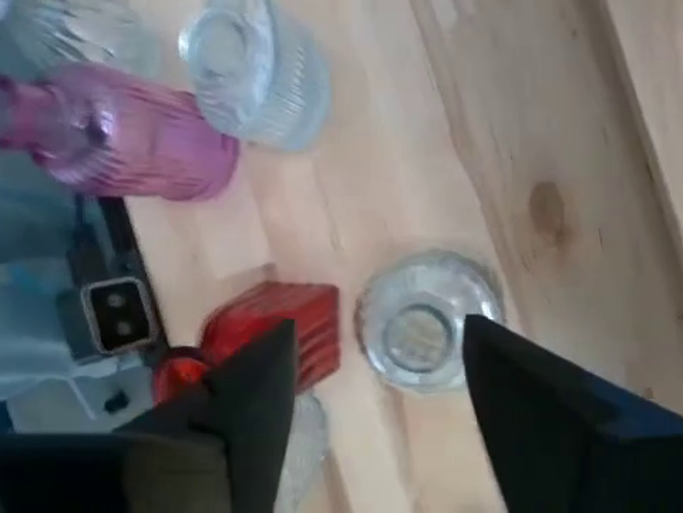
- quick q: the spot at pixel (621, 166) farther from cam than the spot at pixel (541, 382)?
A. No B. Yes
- B
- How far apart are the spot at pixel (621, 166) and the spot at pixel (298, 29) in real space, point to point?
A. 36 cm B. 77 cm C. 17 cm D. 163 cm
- C
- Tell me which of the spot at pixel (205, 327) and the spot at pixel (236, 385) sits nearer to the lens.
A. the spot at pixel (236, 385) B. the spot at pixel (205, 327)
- A
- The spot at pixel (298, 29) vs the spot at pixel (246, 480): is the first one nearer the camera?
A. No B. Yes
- A
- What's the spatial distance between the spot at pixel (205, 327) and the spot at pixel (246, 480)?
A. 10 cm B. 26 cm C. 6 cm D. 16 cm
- D
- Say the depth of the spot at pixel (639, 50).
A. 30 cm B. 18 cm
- B
